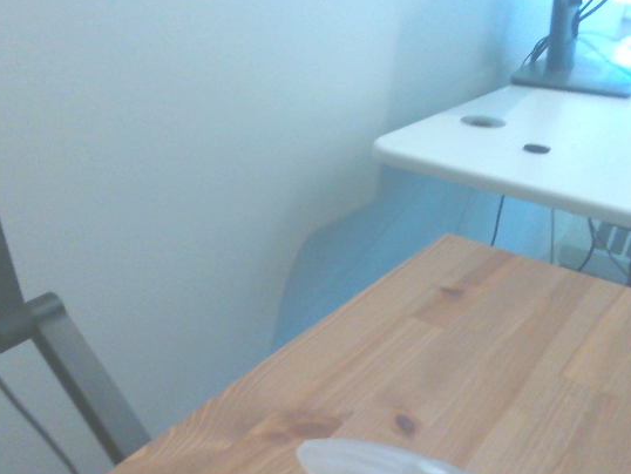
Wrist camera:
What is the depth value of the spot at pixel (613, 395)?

525 millimeters from the camera.

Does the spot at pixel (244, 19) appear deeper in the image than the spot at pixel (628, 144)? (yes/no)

no

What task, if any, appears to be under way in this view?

No clear task

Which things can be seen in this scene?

There are two tabletops, a wall, a stand, some cables, a dark angled arm and a translucent object at the bottom edge.

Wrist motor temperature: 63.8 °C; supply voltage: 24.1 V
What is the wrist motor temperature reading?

63.8 °C

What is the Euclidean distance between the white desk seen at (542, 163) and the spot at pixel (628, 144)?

Straight line: 189 millimeters.

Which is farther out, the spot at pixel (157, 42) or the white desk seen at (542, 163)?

The white desk seen at (542, 163) lies farther out.

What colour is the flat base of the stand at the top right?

The base is dark grey.

